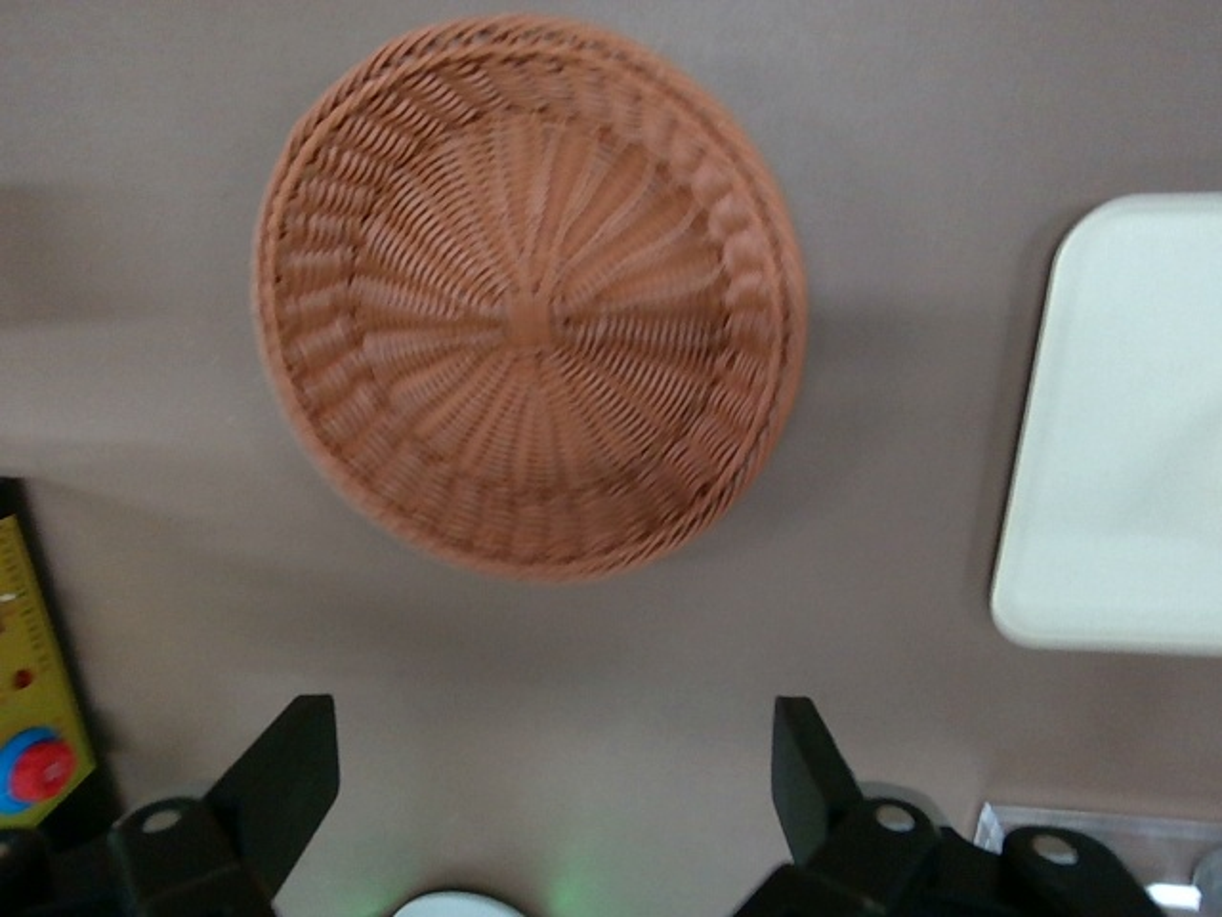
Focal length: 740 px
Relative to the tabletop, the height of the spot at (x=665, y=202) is 0.016 metres.
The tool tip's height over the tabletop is 0.302 metres.
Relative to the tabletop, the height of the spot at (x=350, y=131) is 0.047 metres.
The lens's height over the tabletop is 0.432 metres.
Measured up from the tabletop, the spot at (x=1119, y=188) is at 0.000 metres.
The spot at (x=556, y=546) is 0.045 metres above the tabletop.
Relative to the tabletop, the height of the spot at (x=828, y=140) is 0.000 metres.
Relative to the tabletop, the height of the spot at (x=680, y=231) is 0.017 metres.
